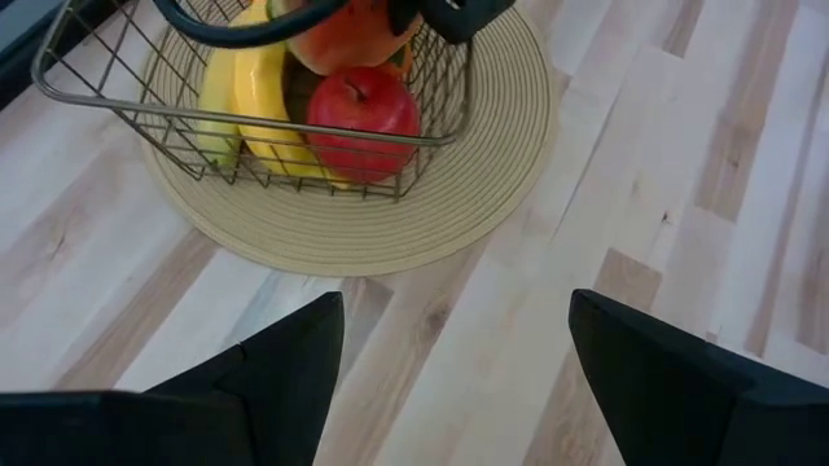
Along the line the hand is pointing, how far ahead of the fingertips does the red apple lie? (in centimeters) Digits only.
20.6
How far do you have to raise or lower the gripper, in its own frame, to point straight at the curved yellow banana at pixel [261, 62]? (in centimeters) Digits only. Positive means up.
7.2
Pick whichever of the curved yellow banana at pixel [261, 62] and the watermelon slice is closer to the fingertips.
watermelon slice
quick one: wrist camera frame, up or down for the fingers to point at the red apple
up
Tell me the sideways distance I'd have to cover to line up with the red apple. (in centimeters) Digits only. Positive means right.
-5.0
